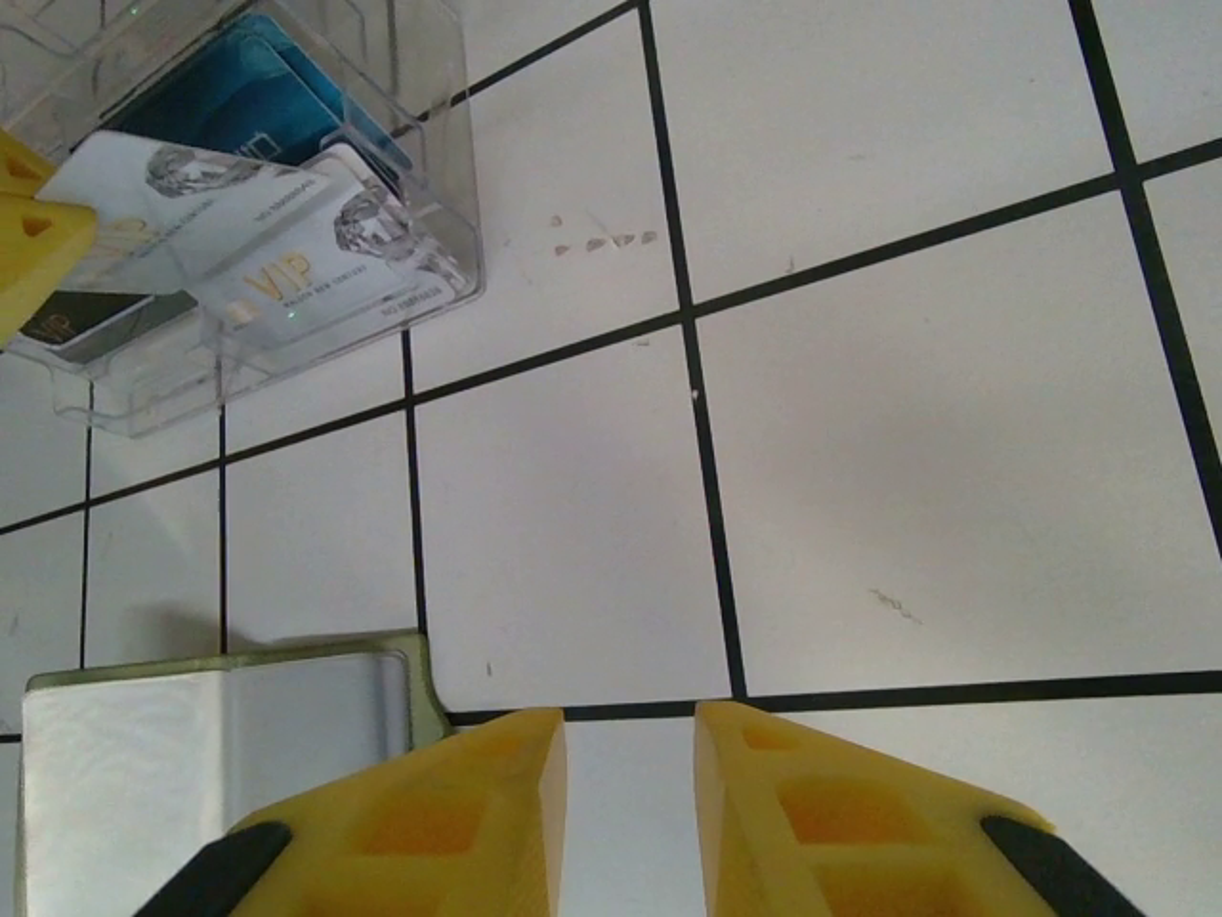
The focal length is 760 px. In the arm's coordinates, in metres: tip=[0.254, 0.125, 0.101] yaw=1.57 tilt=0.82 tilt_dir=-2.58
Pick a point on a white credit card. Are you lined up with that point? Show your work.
White credit card: at (354, 256)
Where the gripper would land if lowered vertically: (826, 685)
Offset right in the image ~ -0.123 m
Offset up in the image ~ 0.125 m
Image right, in the arm's axes = (cos(yaw), sin(yaw)) = (cos(1.57), sin(1.57)) = (0.001, 1.000)
Image up, in the arm's axes = (-sin(yaw), cos(yaw)) = (-1.000, 0.001)
Move = offset right * image right + offset up * image up = -0.123 * (0.001, 1.000) + 0.125 * (-1.000, 0.001) = (-0.125, -0.123) m
Target = tip + move = (0.254, 0.125) + (-0.125, -0.123) = (0.129, 0.002) m
Length of the move = sqrt((-0.125)**2 + (-0.123)**2) = 0.175 m
Lined up (within 0.02 m)? 0.175 >= 0.02, so no
